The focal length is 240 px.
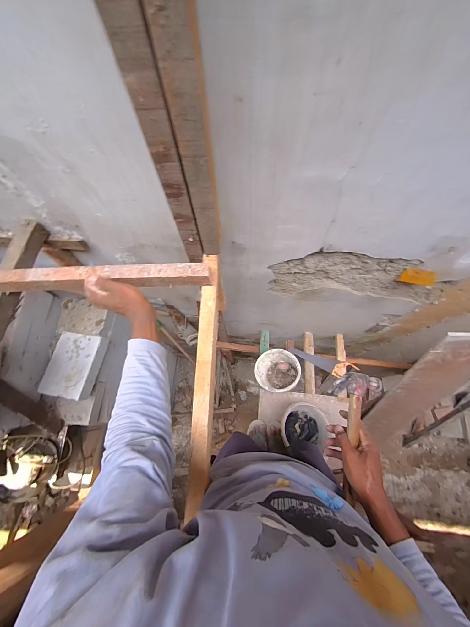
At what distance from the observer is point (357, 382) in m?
0.498

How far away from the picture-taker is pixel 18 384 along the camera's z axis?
102.4 centimetres

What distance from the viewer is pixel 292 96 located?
0.369 meters

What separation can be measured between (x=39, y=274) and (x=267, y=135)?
1.886 feet

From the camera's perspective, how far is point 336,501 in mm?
376

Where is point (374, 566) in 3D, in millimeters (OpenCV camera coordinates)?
(135, 245, 232)

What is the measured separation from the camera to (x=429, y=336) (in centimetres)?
133.7

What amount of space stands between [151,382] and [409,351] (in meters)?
1.675

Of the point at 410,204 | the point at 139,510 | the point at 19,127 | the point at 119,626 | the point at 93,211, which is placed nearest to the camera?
the point at 119,626

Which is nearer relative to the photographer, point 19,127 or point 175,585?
point 175,585

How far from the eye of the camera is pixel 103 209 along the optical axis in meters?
0.639

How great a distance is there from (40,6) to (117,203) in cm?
32.7

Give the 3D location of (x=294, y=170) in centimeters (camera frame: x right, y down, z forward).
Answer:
(12.2, -29.1, 49.1)

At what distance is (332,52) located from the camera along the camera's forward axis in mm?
317

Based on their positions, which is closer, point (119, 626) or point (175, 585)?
point (119, 626)

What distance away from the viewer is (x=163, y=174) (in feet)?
1.284

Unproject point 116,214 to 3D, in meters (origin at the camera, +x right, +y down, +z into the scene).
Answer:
(-0.324, -0.269, 0.656)

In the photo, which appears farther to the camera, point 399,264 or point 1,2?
point 399,264

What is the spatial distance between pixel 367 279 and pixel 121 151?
841 millimetres

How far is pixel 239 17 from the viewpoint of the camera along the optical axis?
29.8 cm

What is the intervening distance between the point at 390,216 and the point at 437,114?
22.4 cm

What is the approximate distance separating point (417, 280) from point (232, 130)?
0.742 meters

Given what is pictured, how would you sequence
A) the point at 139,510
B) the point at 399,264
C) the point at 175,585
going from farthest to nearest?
1. the point at 399,264
2. the point at 139,510
3. the point at 175,585
